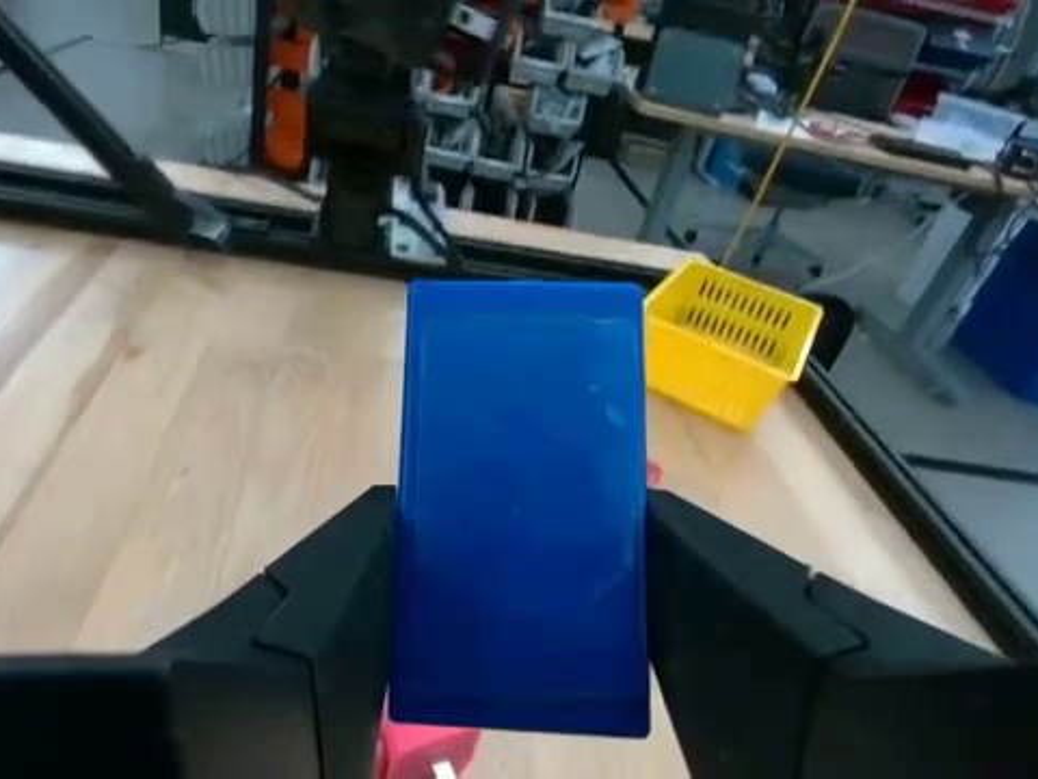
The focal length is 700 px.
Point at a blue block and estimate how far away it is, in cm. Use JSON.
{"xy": [517, 652], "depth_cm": 9.1}
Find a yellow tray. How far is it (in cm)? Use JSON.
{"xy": [729, 327], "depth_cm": 57.9}
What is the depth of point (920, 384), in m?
2.687
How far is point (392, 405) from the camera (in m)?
0.433
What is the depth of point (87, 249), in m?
0.518
